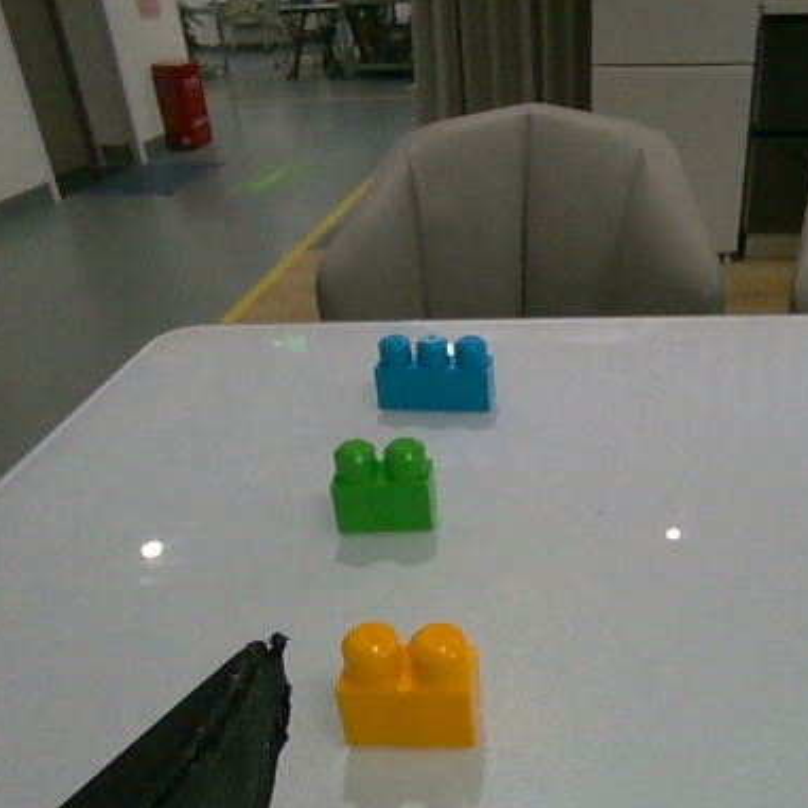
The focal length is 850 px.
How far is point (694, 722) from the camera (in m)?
0.418
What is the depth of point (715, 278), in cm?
95.1
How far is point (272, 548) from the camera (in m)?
0.558
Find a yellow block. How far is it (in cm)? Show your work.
Position in the image: (406, 696)
Edge pixels: (338, 683), (478, 687)
Size in pixels = √((478 − 338)² + (687 − 683)²) = 140 px
True size ≈ 6.5 cm
Distance = focal length × true size / size in pixels = 850 × 6.5 / 140 = 39.5 cm
